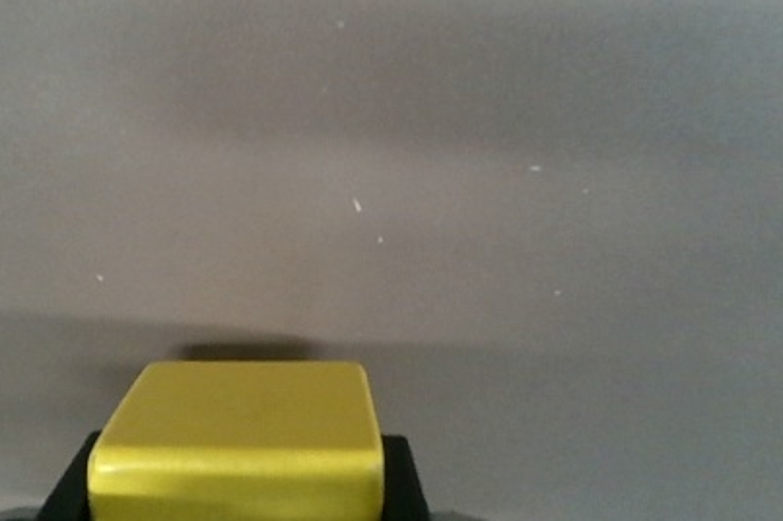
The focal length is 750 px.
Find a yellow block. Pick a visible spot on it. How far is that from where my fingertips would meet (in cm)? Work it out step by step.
Where the fingertips would meet: pixel (252, 477), depth ≈ 16.4 cm
Yellow block: pixel (234, 481), depth ≈ 12.5 cm
Forward = object depth − fingertip depth = 12.5 − 16.4 = -3.9 cm
Right of the fingertips ≈ -0.1 cm
Down from the fingertips ≈ -1.3 cm
Straight-line distance = √(forward² + right² + down²) = √((-3.9)² + (-0.1)² + (-1.3)²) = 4.1 cm
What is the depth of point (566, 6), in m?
0.16
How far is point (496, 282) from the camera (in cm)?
17.9
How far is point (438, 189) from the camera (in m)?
0.17
